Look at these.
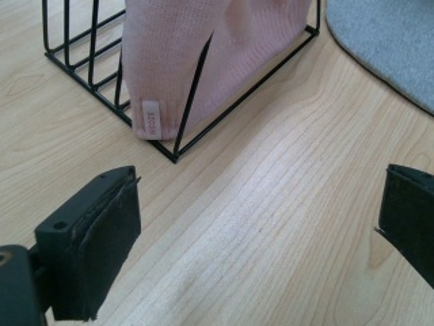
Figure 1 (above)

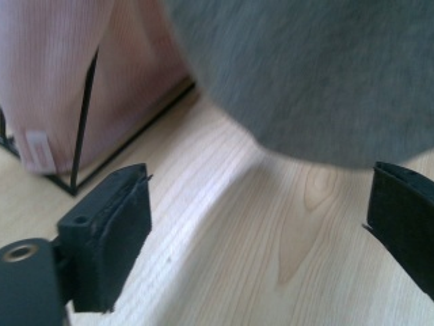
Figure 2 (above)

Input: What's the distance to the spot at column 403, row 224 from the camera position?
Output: approximately 84 mm
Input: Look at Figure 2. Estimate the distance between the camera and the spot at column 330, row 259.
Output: approximately 188 mm
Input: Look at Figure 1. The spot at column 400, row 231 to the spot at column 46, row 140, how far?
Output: approximately 224 mm
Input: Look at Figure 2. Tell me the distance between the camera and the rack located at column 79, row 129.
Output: approximately 167 mm
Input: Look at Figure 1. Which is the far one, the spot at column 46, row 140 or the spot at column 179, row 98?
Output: the spot at column 46, row 140
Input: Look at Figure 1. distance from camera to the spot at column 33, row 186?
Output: approximately 198 mm
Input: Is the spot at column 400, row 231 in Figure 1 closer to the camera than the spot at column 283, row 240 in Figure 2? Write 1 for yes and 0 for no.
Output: 1
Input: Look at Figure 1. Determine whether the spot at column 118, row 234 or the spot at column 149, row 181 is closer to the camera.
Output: the spot at column 118, row 234
